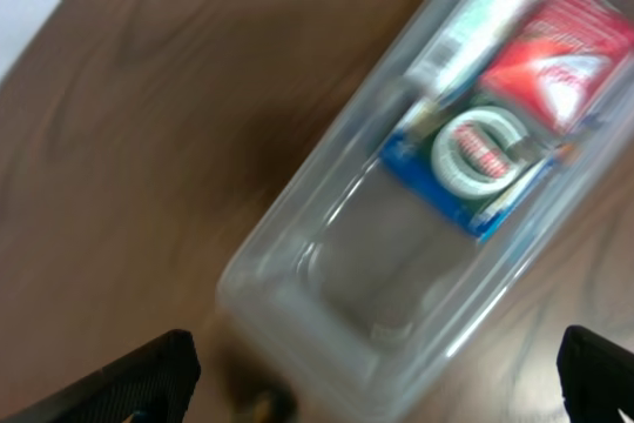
Relative to the end effector, the red packet falls on the right.
Moving straight along its axis, the tool tip reaches the level of the red packet after 177 millimeters.
